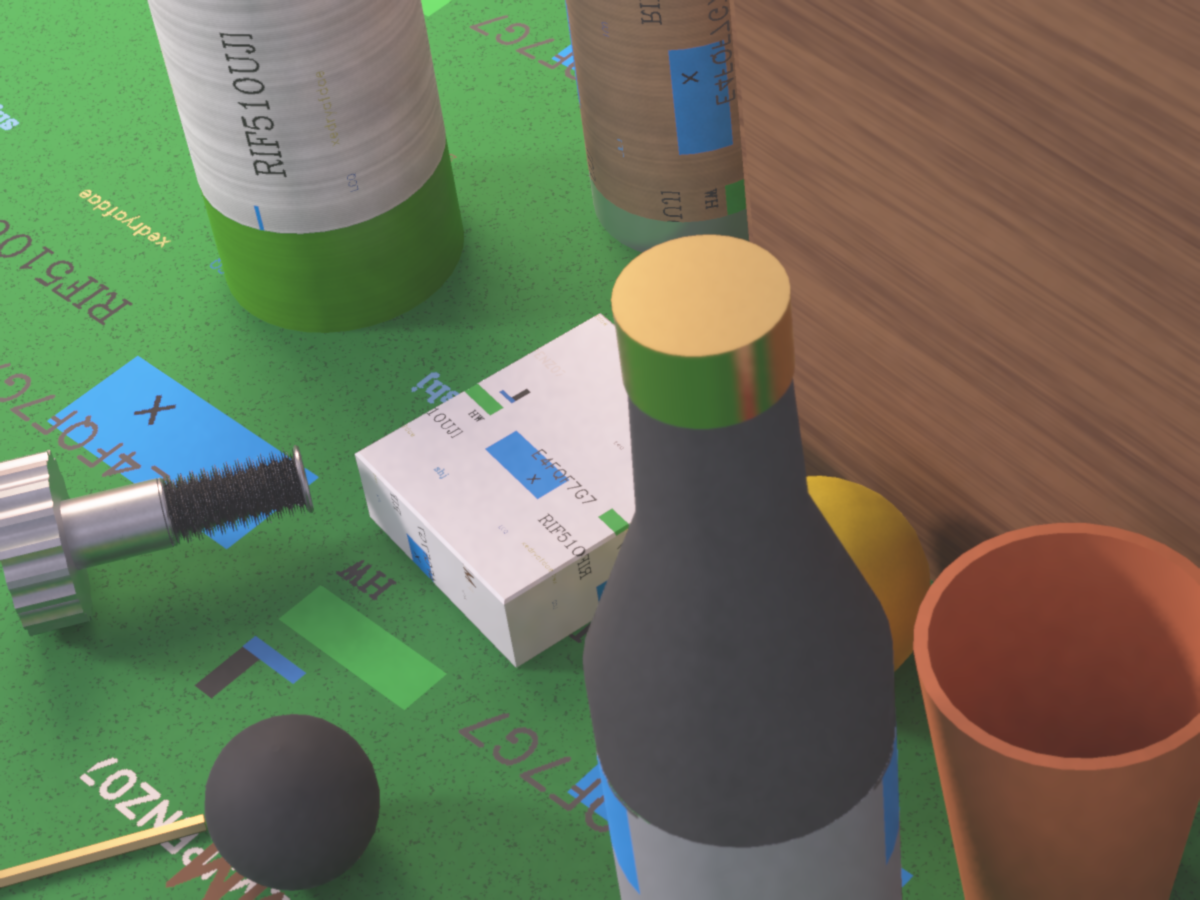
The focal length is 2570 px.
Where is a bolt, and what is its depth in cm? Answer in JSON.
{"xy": [120, 525], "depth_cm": 69.0}
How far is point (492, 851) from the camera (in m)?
0.639
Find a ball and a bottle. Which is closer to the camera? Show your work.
Ball: at (292, 802), depth ≈ 60.9 cm
Bottle: at (734, 613), depth ≈ 46.1 cm
Compare the depths: 46.1 < 60.9
Answer: bottle
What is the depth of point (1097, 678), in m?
0.598
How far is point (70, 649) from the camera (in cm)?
70.1
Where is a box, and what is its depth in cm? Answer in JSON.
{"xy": [516, 490], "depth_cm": 68.8}
